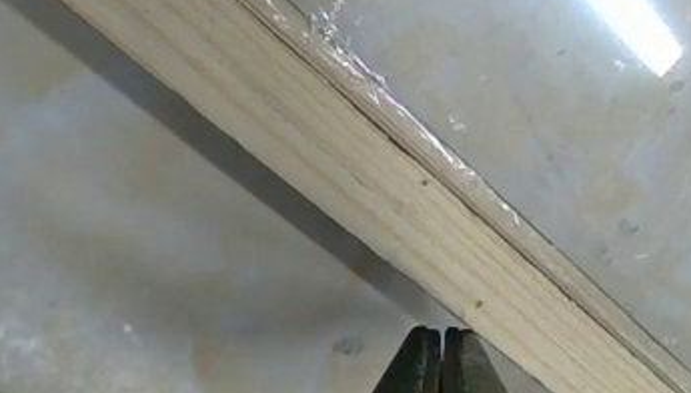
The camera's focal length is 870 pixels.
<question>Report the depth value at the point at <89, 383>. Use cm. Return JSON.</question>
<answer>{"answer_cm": 15.0}</answer>
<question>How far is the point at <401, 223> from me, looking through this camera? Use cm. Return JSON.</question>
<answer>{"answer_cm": 14.5}</answer>
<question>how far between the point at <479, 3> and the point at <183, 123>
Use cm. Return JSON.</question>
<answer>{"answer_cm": 5.2}</answer>
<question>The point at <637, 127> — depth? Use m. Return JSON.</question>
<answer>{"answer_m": 0.158}</answer>
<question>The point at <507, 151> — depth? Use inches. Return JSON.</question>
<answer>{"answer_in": 6.0}</answer>
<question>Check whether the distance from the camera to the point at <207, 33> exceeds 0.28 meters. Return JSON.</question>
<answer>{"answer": false}</answer>
